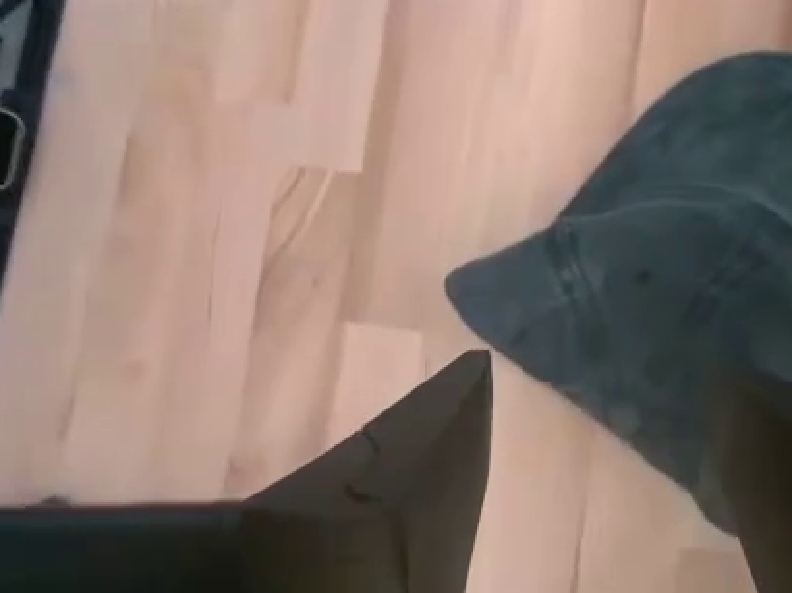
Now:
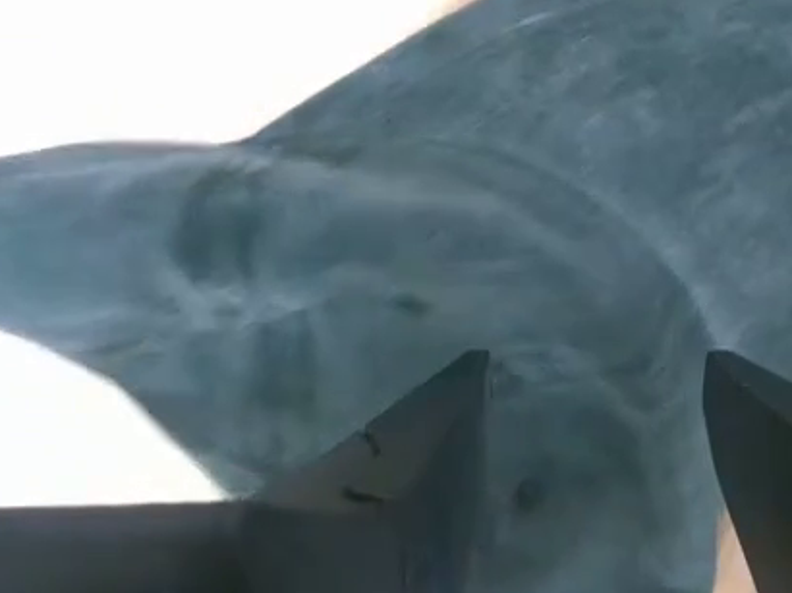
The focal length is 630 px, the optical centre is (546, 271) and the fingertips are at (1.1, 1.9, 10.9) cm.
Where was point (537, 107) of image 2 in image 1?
[672, 161]
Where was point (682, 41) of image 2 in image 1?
[729, 107]
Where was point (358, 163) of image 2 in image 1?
[604, 209]
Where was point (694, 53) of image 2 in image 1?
[736, 109]
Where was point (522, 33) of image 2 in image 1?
[654, 135]
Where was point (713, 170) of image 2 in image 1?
[767, 154]
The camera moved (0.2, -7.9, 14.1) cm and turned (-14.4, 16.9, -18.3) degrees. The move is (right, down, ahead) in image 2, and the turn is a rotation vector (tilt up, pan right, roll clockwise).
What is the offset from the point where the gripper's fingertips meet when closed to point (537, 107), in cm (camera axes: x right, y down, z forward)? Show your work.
Same point in image 1: (672, 161)
Lens distortion: small
With the camera's turn undone = (672, 161) rotated by (14.4, -16.9, 18.3) degrees = (545, 12)
Disparity in y = 12 - 107 = -95 px
Pixels from centre = 12 - 271 = -259 px
Depth = (focal length * move down - pixels from centre * move ahead) / disparity = (630 * (-7.9) - (-259) * 14.1) / (-95) = (-4977 - (-3651.9)) / (-95) = -1325.1 / (-95) = 13.9 cm
Right of the camera = (x - centre x) * depth / focal length = (537 - 546) * 13.9 / 630 = -0.2 cm
Down from the camera = (y - centre y) * depth / focal length = (107 - 271) * 13.9 / 630 = -3.6 cm
From the fingertips = (right, down, depth) - fingertips = (-0.2, -3.6, 13.9) - (1.1, 1.9, 10.9) = (-1.3, -5.5, 3.0) cm
Is that point where the fingertips would close? no
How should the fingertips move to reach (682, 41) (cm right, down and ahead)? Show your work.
Same point in image 1: (729, 107)
Lens distortion: small
With the camera's turn undone = (729, 107) rotated by (14.4, -16.9, 18.3) degrees = (617, -20)
Disparity in x = 617 - 682 = -65 px
Pixels from centre = 617 - 546 = 71 px
Depth = (focal length * move right - pixels from centre * move ahead) / disparity = (630 * 0.2 - 71 * 14.1) / (-65) = (126 - 1001.1) / (-65) = -875.1 / (-65) = 13.5 cm
Right of the camera = (x - centre x) * depth / focal length = (682 - 546) * 13.5 / 630 = 2.9 cm
Down from the camera = (y - centre y) * depth / focal length = (41 - 271) * 13.5 / 630 = -4.9 cm
From the fingertips = (right, down, depth) - fingertips = (2.9, -4.9, 13.5) - (1.1, 1.9, 10.9) = (1.8, -6.8, 2.6) cm
Is that point where the fingertips would close? no
